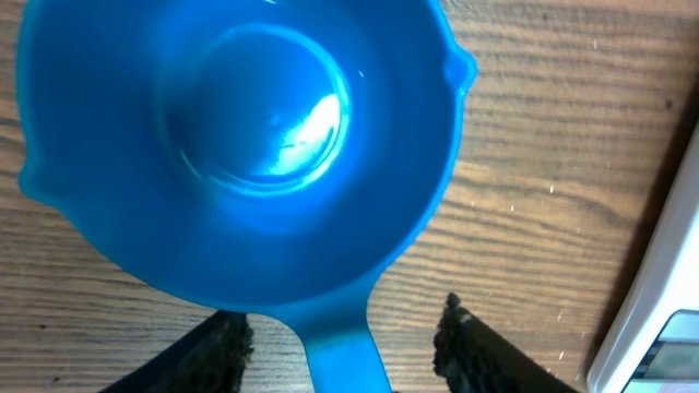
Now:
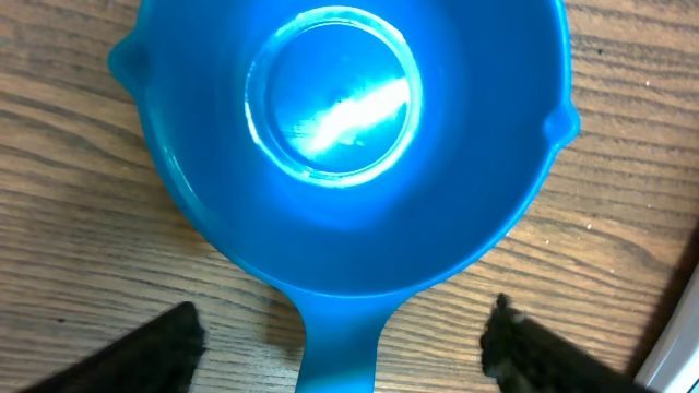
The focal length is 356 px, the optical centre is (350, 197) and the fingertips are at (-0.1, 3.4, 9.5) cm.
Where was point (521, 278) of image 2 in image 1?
[490, 246]
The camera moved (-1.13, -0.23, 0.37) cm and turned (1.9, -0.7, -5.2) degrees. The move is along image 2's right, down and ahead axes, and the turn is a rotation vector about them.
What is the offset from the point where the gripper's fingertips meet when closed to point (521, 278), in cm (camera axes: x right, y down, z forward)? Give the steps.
Same point in image 1: (490, 246)
Lens distortion: small
With the camera's turn undone = (490, 246) rotated by (-1.9, 0.7, 5.2) degrees = (490, 271)
Shift in x = 490 − 521 = -31 px
Pixels from centre = 490 − 350 = 140 px
Depth = (focal length × move right − pixels from centre × move ahead) / shift = (356 × (-1.13) − 140 × 0.37) / (-31) = (-402.28 − 51.8) / (-31) = -454.08 / (-31) = 14.6 cm
Right of the camera = (x − centre x) × depth / focal length = (521 − 350) × 14.6 / 356 = 7.0 cm
Down from the camera = (y − centre y) × depth / focal length = (278 − 197) × 14.6 / 356 = 3.3 cm
Offset = (right, down, depth) − fingertips = (7.0, 3.3, 14.6) − (-0.1, 3.4, 9.5) = (7.1, -0.1, 5.1) cm
Between the fingers? no
